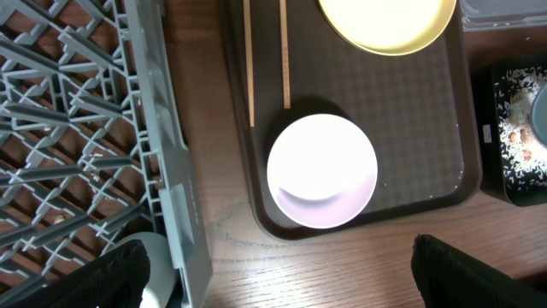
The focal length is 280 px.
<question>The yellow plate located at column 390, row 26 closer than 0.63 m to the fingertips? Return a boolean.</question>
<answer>true</answer>
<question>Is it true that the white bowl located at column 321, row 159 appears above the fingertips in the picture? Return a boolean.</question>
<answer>true</answer>
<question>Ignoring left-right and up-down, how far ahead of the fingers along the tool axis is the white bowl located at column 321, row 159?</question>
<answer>227 mm</answer>
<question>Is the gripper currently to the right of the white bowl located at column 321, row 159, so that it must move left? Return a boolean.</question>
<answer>false</answer>
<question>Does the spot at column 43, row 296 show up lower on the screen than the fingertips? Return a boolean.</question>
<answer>true</answer>
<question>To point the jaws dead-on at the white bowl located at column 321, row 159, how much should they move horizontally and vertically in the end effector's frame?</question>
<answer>55 mm right, 80 mm down</answer>
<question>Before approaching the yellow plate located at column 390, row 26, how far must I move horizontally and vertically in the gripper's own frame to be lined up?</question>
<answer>144 mm right, 64 mm up</answer>
